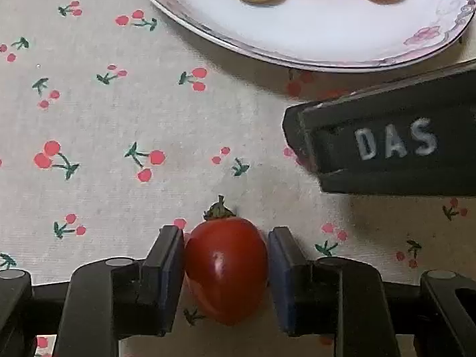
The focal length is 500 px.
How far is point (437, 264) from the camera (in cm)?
19.2
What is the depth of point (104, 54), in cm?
22.3
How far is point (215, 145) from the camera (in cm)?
20.8
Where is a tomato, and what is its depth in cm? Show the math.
Position in the image: (227, 269)
Edge pixels: (188, 235), (263, 297)
Span in the image = sqrt((263 - 188)^2 + (297 - 235)^2) = 97 px
Real span ≈ 3.0 cm
Depth = focal length * real span / span in the image = 500 * 3.0 / 97 = 15.5 cm
